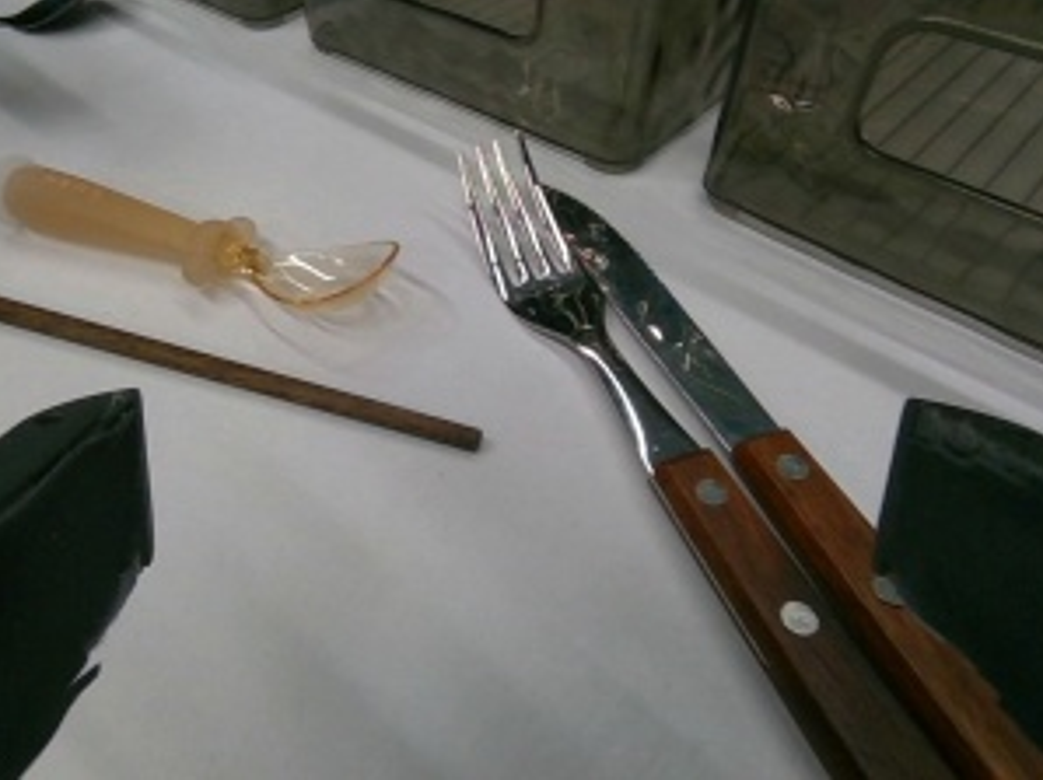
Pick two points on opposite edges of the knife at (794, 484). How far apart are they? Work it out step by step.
Physical size: about 1.3 cm
Opposite edges: (764, 507), (817, 467)
Size in pixels = sqrt((817 - 764)^2 + (507 - 467)^2) = 66 px
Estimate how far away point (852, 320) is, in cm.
18.4
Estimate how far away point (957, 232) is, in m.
0.170
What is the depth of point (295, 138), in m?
0.253
